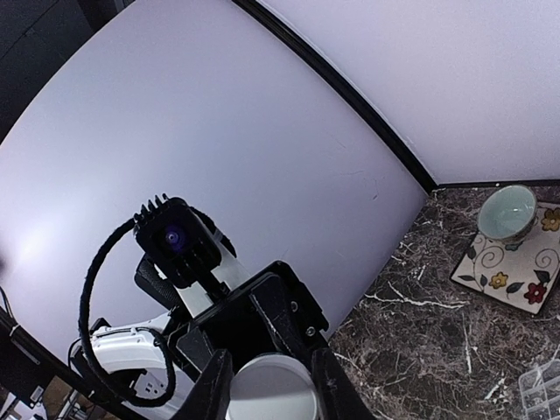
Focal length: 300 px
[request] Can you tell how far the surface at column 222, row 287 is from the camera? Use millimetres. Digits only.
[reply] 191
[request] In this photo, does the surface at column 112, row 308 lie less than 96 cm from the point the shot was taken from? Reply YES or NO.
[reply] YES.
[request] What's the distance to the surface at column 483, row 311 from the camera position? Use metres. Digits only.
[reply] 0.390
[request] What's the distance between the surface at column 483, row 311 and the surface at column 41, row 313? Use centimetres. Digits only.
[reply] 92.5
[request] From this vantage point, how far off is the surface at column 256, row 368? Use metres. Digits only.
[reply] 0.080
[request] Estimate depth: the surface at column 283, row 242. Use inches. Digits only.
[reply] 27.4
